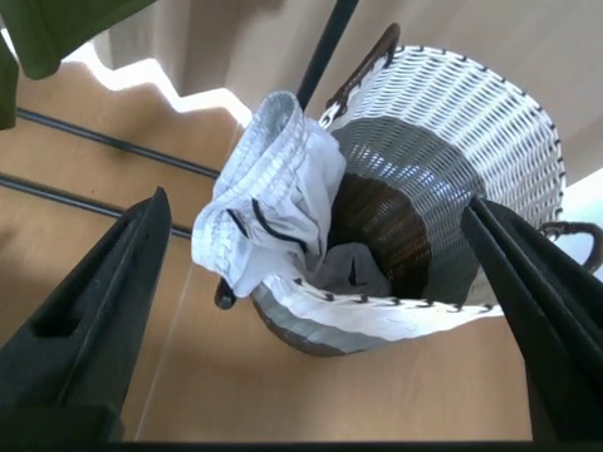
Q: Where along the depth axis is the spot at (381, 99), counting from the camera?
A: Around 69.9 cm
Q: Any idea how far the spot at (528, 296) is from the spot at (153, 33)?
A: Around 88.5 cm
Q: So how far is the spot at (78, 319) from the spot at (381, 99)?
A: Around 66.6 cm
Q: Compare the depth of the spot at (528, 296) and the spot at (284, 355); which is closer to the camera?
A: The spot at (528, 296)
Q: Where along the depth axis is the spot at (220, 146), counting from the camera?
A: Around 86.2 cm
Q: Depth reading at the spot at (513, 122)?
A: Around 65.0 cm
Q: Out of the spot at (78, 319) and the spot at (153, 33), which is closer in?
A: The spot at (78, 319)
Q: Could you work out the distance between the spot at (284, 355) and the spot at (513, 122)?
A: Around 55.6 cm
